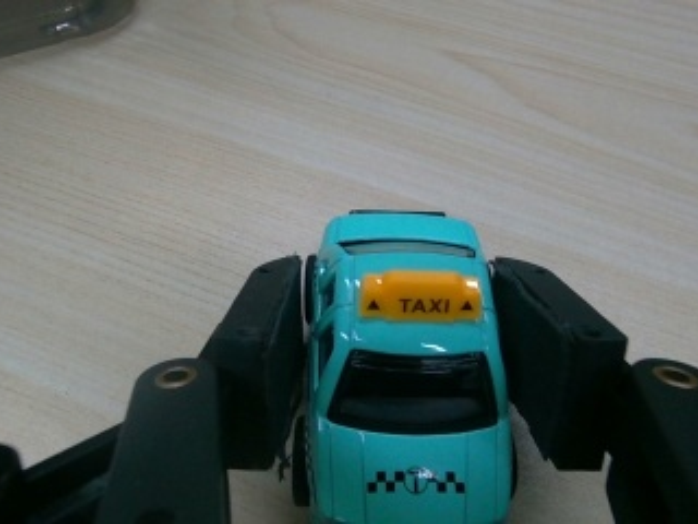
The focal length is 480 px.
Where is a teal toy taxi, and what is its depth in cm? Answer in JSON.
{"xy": [404, 453], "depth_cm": 7.7}
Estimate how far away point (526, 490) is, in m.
0.099
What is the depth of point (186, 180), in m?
0.137
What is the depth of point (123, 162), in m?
0.139
